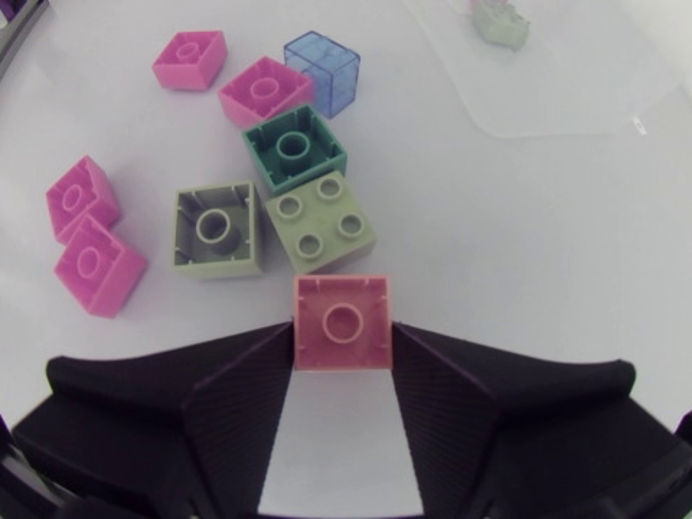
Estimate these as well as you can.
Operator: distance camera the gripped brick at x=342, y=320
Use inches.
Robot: The camera is 5.3 in from the gripped brick at x=342, y=320.
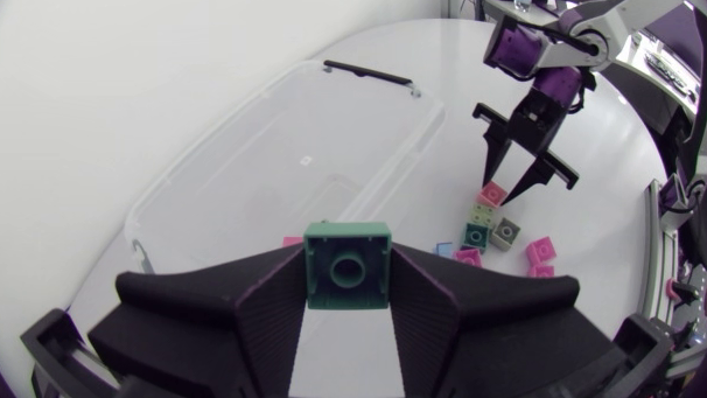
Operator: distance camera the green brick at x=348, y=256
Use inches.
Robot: The camera is 3.7 in from the green brick at x=348, y=256.
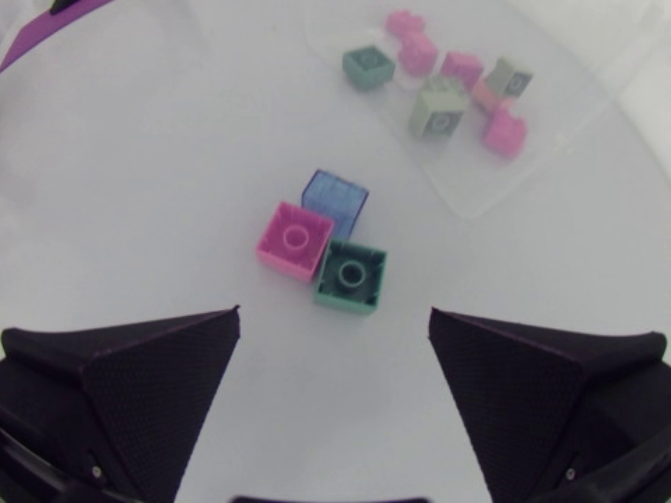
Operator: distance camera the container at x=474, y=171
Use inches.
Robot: The camera is 8.7 in from the container at x=474, y=171.
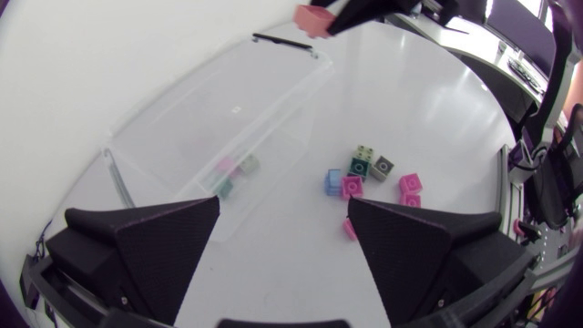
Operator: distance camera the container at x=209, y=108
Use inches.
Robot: The camera is 13.0 in from the container at x=209, y=108.
